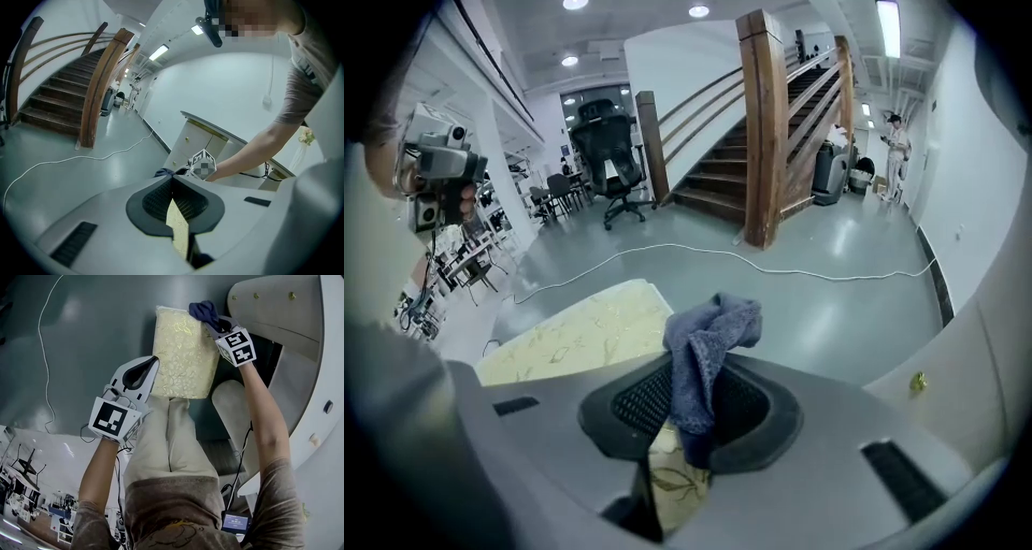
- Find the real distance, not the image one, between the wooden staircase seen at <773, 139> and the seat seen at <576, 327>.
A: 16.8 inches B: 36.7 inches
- B
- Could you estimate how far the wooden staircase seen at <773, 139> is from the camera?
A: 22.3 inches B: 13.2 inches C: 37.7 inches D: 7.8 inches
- A
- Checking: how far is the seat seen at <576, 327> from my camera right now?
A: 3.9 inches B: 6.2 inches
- B
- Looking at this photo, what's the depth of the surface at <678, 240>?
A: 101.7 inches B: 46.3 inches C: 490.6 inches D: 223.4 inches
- B
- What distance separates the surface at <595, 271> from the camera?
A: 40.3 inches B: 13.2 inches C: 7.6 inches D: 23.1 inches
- A
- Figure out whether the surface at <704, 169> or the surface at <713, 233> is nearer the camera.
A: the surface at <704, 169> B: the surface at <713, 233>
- B
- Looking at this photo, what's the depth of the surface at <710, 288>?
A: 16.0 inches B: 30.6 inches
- B
